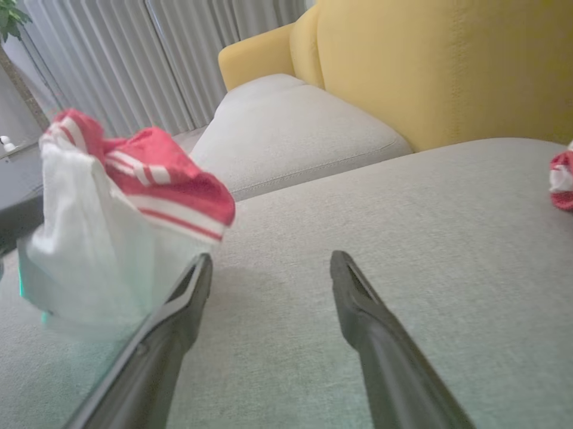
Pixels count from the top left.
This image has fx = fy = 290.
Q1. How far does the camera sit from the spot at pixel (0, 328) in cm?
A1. The spot at pixel (0, 328) sits about 28.7 centimetres away.

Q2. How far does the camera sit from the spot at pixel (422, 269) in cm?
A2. The spot at pixel (422, 269) sits about 22.0 centimetres away.

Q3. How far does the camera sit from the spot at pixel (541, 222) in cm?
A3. The spot at pixel (541, 222) sits about 23.8 centimetres away.

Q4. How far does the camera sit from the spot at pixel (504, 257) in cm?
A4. The spot at pixel (504, 257) sits about 21.5 centimetres away.

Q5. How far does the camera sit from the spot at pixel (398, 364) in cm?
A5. The spot at pixel (398, 364) sits about 6.5 centimetres away.

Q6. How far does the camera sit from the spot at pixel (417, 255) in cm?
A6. The spot at pixel (417, 255) sits about 23.3 centimetres away.

